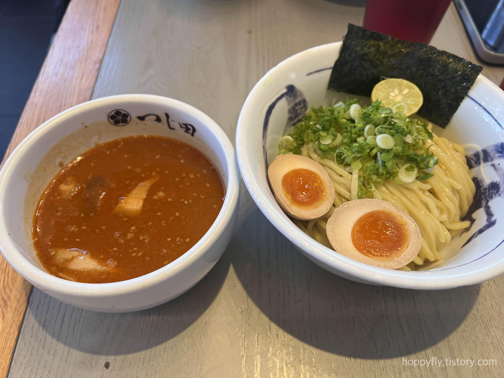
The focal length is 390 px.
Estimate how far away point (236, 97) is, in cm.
33.6
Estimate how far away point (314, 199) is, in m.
0.237
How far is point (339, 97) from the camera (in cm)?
28.2
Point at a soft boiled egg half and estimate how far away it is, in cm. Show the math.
Location: (374, 233)
Endpoints: (328, 221), (420, 246)
Span in the image = sqrt((420 - 328)^2 + (246 - 221)^2) = 95 px
Physical span: about 5.5 cm
Distance = focal length * physical span / span in the image = 390 * 5.5 / 95 = 22.6 cm
